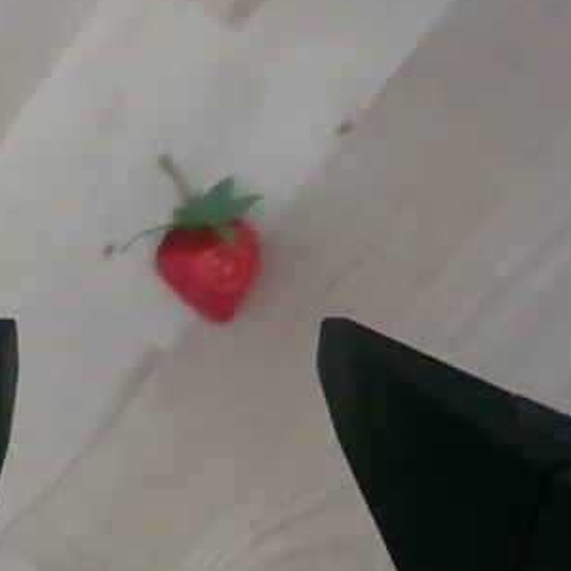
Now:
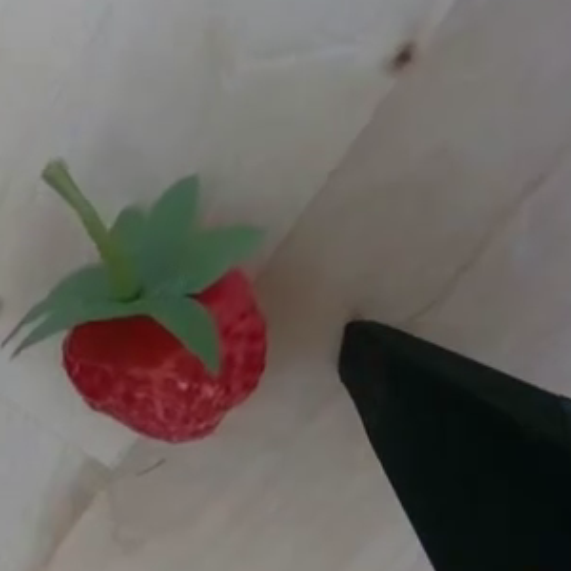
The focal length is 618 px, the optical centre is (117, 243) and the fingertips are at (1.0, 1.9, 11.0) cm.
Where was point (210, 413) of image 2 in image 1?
[227, 283]
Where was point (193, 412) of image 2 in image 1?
[219, 280]
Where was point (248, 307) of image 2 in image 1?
[254, 239]
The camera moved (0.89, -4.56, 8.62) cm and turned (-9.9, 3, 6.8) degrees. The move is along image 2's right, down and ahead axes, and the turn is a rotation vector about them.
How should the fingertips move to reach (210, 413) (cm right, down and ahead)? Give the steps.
Same point in image 1: (227, 283)
Lens distortion: small
With the camera's turn undone = (227, 283) rotated by (9.9, -3, -6.8) degrees = (192, 165)
Disparity in y = 165 - 413 = -248 px
Pixels from centre = 165 - 243 = -78 px
Depth = (focal length * move down - pixels from centre * move ahead) / disparity = (618 * (-4.56) - (-78) * 8.62) / (-248) = (-2818.08 - (-672.36)) / (-248) = -2145.72 / (-248) = 8.7 cm
Right of the camera = (x - centre x) * depth / focal length = (210 - 117) * 8.7 / 618 = 1.3 cm
Down from the camera = (y - centre y) * depth / focal length = (413 - 243) * 8.7 / 618 = 2.4 cm
Offset = (right, down, depth) - fingertips = (1.3, 2.4, 8.7) - (1.0, 1.9, 11.0) = (0.3, 0.5, -2.3) cm
Would closing now pinch that exact spot? yes
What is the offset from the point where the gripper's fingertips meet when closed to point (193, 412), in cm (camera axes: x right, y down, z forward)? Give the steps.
Same point in image 1: (219, 280)
Lens distortion: small
With the camera's turn undone = (219, 280) rotated by (9.9, -3, -6.8) degrees = (184, 163)
Disparity in y = 163 - 412 = -249 px
Pixels from centre = 163 - 243 = -80 px
Depth = (focal length * move down - pixels from centre * move ahead) / disparity = (618 * (-4.56) - (-80) * 8.62) / (-249) = (-2818.08 - (-689.6)) / (-249) = -2128.48 / (-249) = 8.5 cm
Right of the camera = (x - centre x) * depth / focal length = (193 - 117) * 8.5 / 618 = 1.0 cm
Down from the camera = (y - centre y) * depth / focal length = (412 - 243) * 8.5 / 618 = 2.3 cm
Offset = (right, down, depth) - fingertips = (1.0, 2.3, 8.5) - (1.0, 1.9, 11.0) = (0.0, 0.4, -2.5) cm
Would closing now pinch that exact spot? yes
